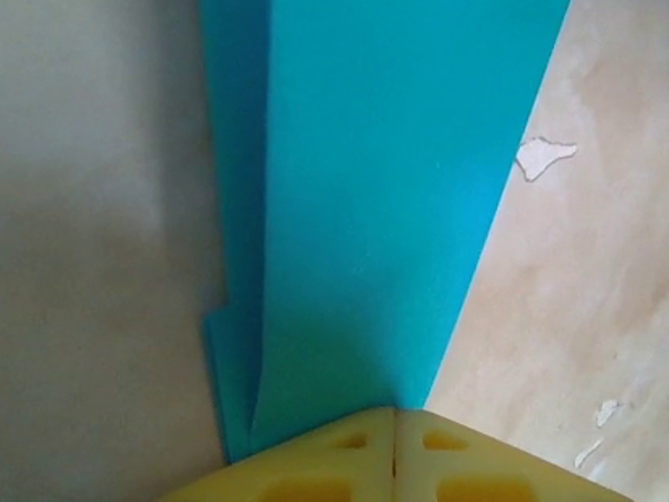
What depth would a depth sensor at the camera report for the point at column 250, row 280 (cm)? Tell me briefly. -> Depth: 7.1 cm.
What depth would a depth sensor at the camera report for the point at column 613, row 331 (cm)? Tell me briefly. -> Depth: 13.3 cm.
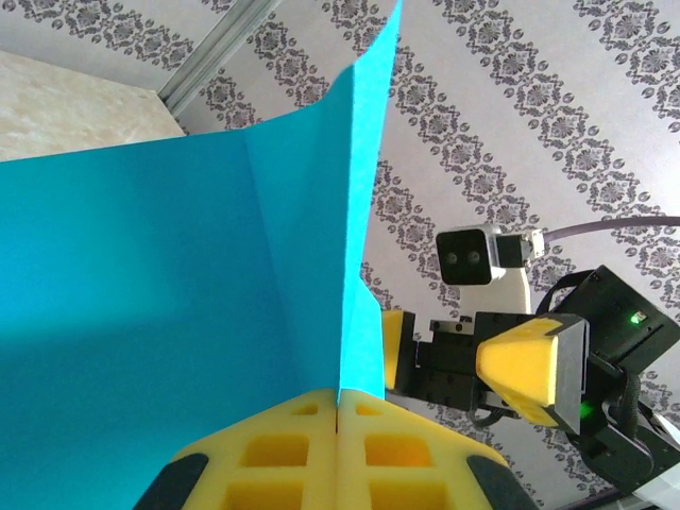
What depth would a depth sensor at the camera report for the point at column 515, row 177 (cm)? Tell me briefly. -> Depth: 63.9 cm.
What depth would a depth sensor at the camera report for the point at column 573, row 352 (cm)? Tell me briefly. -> Depth: 21.2 cm.
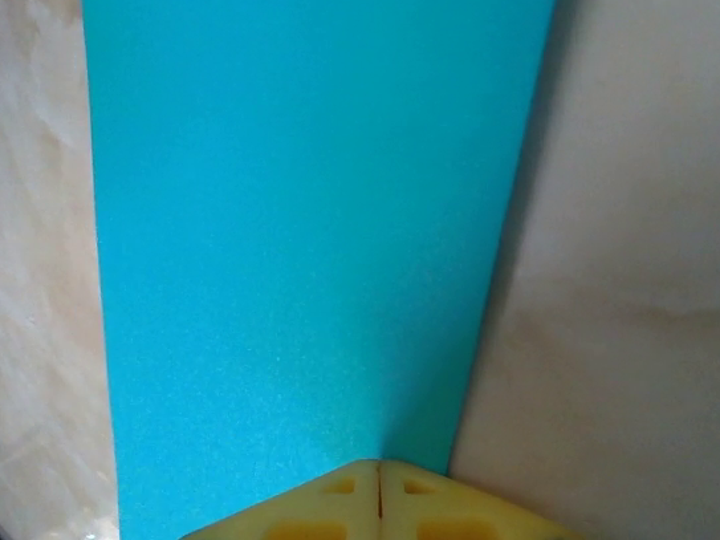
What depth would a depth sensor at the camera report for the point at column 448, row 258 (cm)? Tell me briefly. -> Depth: 7.3 cm.
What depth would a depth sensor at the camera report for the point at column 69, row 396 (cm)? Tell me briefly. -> Depth: 17.8 cm.
